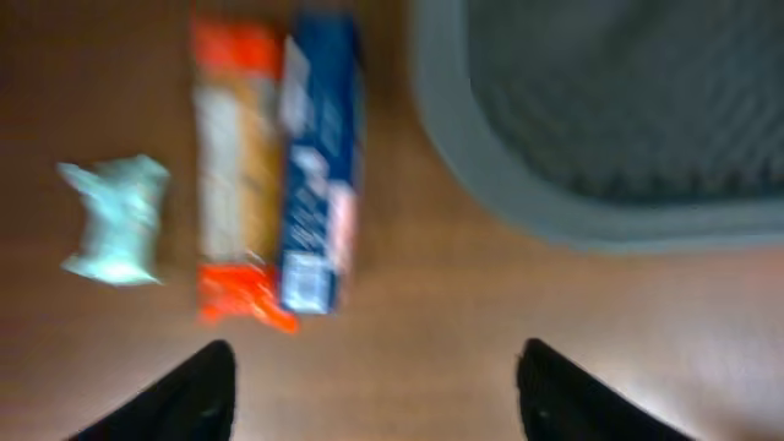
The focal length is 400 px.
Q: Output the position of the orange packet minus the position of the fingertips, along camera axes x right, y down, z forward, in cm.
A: [-14.7, -8.0, 28.7]
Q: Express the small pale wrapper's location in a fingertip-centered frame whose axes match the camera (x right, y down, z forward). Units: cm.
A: [-27.0, -3.4, 28.9]
